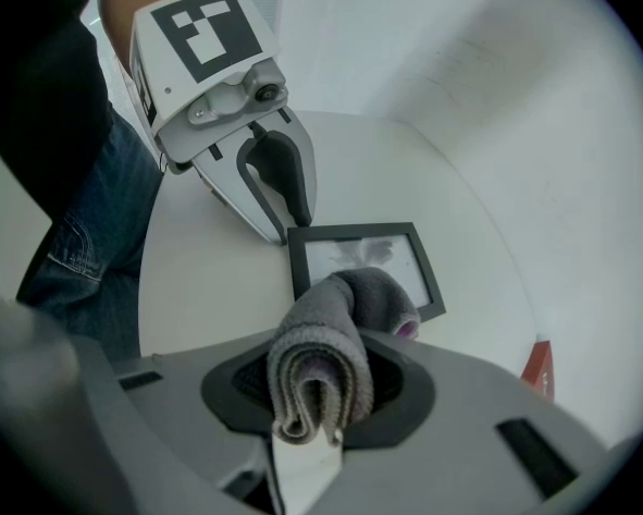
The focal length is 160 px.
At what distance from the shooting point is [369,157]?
0.824 feet

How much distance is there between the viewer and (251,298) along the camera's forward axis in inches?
5.53

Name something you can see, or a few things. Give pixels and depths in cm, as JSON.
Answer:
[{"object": "folded grey cloth", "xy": [348, 297], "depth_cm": 12.2}]

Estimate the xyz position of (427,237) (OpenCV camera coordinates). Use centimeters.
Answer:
(14.5, -2.5, 20.2)

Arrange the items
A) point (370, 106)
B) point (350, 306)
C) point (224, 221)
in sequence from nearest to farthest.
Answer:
1. point (350, 306)
2. point (224, 221)
3. point (370, 106)

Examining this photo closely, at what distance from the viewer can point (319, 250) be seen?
0.528 feet

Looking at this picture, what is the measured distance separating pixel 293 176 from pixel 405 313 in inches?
5.95

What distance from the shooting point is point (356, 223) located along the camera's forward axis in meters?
0.189

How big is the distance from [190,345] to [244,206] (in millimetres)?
131

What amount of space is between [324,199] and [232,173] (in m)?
0.116

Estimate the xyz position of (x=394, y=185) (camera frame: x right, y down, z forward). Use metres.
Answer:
(0.115, -0.111, 0.231)

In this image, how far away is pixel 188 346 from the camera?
0.373 feet

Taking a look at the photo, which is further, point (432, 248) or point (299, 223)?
point (432, 248)

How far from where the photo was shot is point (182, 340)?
0.114 m

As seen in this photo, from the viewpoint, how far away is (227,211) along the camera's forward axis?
16.7 centimetres

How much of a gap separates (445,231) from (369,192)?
0.134 m

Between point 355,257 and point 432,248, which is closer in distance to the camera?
point 355,257

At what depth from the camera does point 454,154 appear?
0.306m
